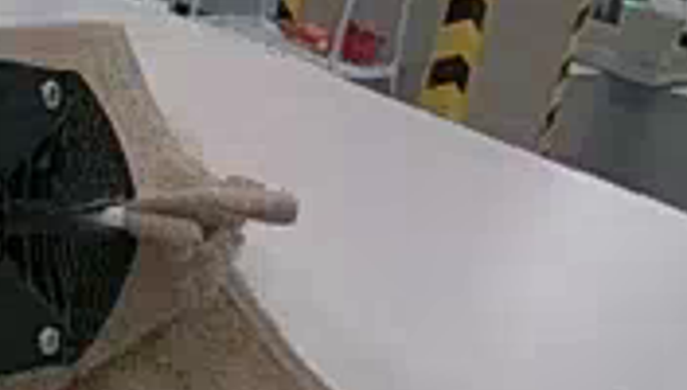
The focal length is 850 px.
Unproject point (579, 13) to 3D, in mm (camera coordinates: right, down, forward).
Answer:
(845, -647, 2971)

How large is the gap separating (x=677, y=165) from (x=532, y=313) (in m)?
4.23

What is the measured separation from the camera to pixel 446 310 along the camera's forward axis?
1.171ft

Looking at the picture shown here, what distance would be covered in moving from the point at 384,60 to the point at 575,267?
2.18 meters

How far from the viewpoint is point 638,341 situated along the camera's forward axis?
361 millimetres

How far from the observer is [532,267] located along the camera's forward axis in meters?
0.42

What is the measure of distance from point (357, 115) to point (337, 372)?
0.34 metres

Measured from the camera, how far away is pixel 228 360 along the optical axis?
288 mm

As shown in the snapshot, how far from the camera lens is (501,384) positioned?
30.8 cm

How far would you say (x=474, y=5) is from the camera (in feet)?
7.87

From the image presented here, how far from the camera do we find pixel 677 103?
604.8 centimetres

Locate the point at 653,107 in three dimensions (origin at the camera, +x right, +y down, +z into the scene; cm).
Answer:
(217.4, -61.5, 576.8)

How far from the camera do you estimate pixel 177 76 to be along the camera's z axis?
612 millimetres

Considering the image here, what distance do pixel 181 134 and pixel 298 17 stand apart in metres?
2.38

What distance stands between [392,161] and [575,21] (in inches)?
104.06

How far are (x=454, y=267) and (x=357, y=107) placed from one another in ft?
0.85

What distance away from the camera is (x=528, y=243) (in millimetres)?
447

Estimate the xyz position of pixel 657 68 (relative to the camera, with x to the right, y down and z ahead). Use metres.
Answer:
(2.617, -1.056, 6.857)
